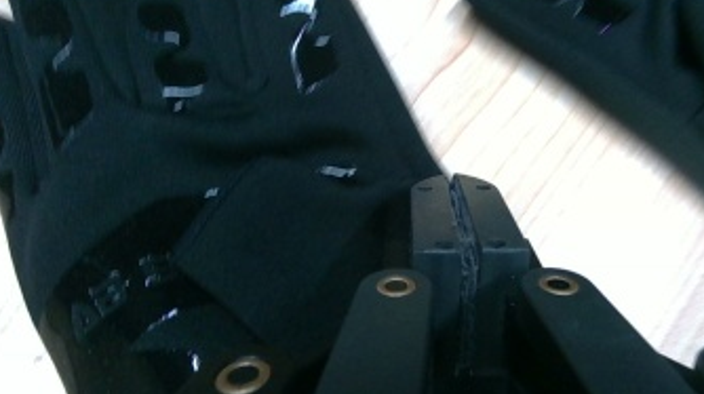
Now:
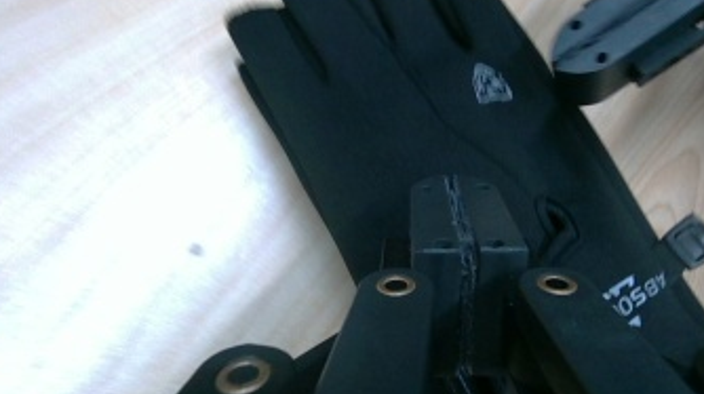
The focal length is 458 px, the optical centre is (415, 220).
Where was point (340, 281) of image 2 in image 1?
hidden
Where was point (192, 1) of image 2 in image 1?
out of view
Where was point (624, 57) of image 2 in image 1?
moved
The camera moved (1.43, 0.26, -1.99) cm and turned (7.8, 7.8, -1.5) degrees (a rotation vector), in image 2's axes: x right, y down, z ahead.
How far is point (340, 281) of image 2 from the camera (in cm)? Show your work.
In image 1: hidden, so can't triangulate
Depth by eye: about 13.7 cm
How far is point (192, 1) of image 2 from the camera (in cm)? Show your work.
In image 1: out of view, so can't triangulate
Depth by eye: about 17.0 cm
